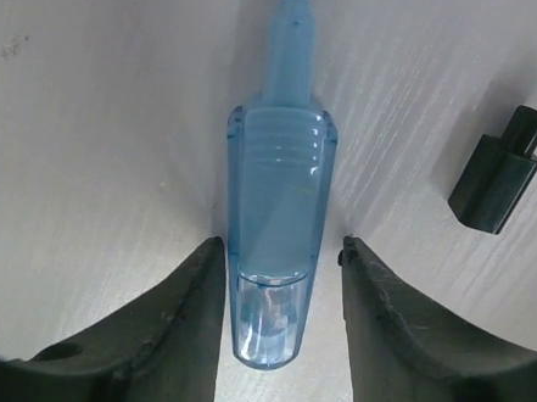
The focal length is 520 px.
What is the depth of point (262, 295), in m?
0.145
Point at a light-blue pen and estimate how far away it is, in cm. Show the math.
Location: (280, 126)
Edges: (229, 164), (333, 164)
Size in pixels = 333 − 229 = 104 px
True size ≈ 2.6 cm
Depth = focal length × true size / size in pixels = 520 × 2.6 / 104 = 13.0 cm
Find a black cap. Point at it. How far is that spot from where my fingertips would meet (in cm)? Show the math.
Where the fingertips would meet: at (283, 245), depth ≈ 14.9 cm
Black cap: at (503, 163), depth ≈ 13.2 cm
Forward = object depth − fingertip depth = 13.2 − 14.9 = -1.7 cm
Right of the fingertips ≈ 5.6 cm
Down from the fingertips ≈ -2.3 cm
Total distance = √(forward² + right² + down²) = √((-1.7)² + 5.6² + (-2.3)²) = 6.3 cm
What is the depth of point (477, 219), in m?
0.138
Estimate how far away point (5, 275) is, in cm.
15.1
